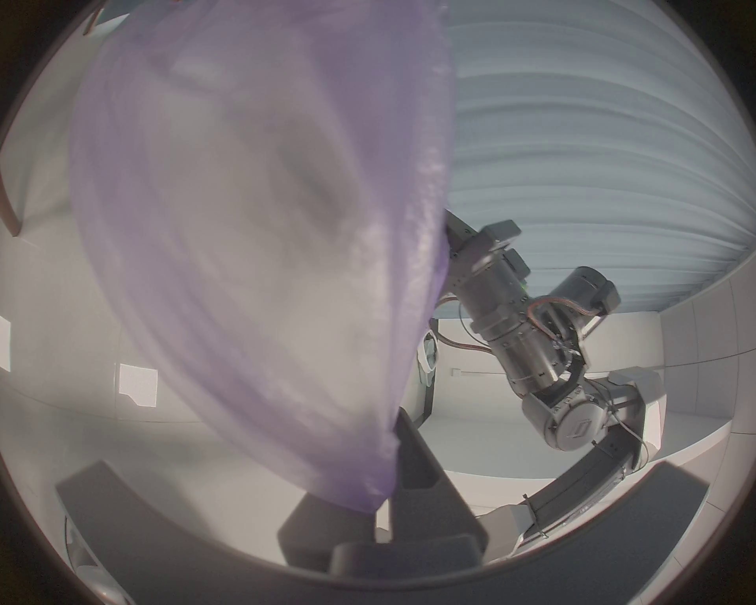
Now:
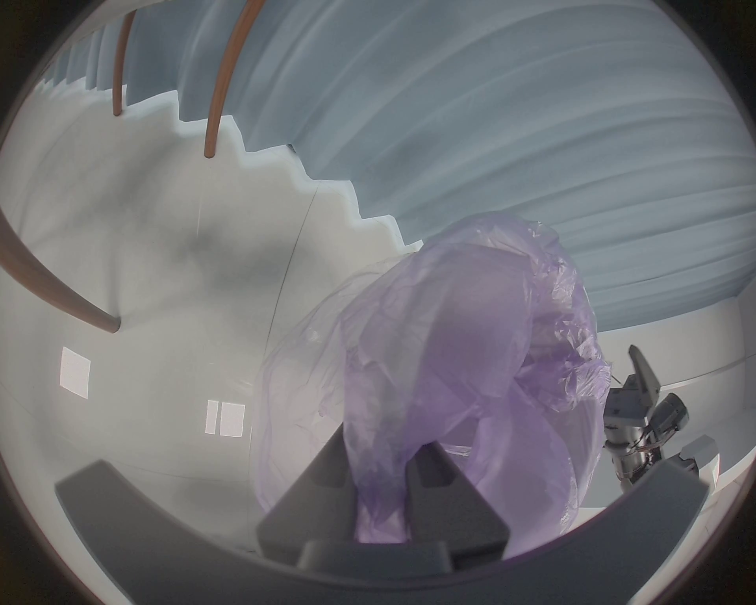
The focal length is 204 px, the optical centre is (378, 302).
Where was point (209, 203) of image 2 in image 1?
out of view
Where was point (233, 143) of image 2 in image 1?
out of view
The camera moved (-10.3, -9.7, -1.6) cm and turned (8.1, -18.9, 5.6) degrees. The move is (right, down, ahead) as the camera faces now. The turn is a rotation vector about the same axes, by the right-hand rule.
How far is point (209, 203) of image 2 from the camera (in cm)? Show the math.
Match in image 1: out of view, so can't triangulate
Depth ≈ 33.8 cm
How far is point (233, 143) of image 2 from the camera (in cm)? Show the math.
Match in image 1: out of view, so can't triangulate
Depth ≈ 37.3 cm
